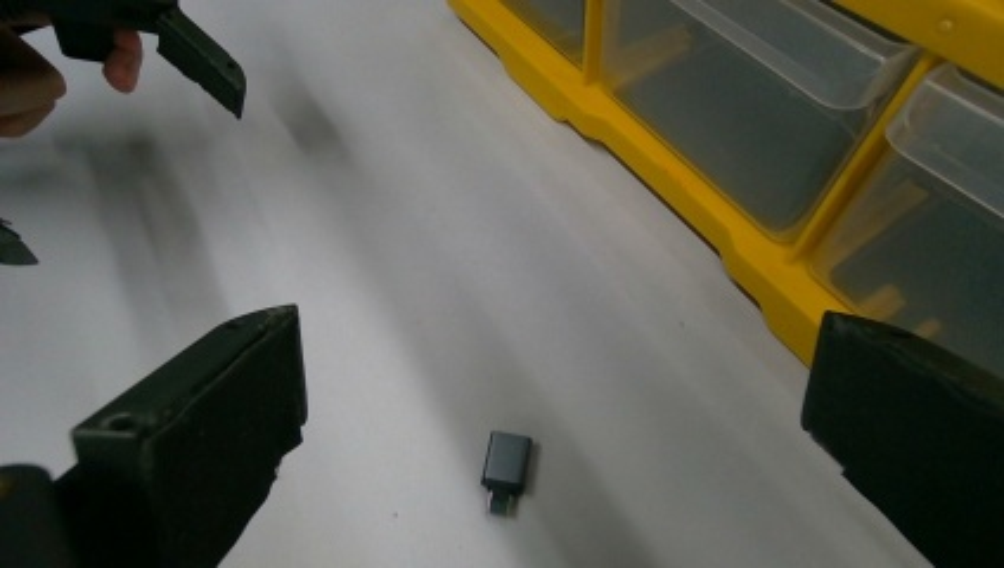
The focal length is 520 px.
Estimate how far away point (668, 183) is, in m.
0.21
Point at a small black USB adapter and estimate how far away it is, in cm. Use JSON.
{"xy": [507, 460], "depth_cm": 17.4}
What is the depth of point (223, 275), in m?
0.23
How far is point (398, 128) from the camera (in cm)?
27.6
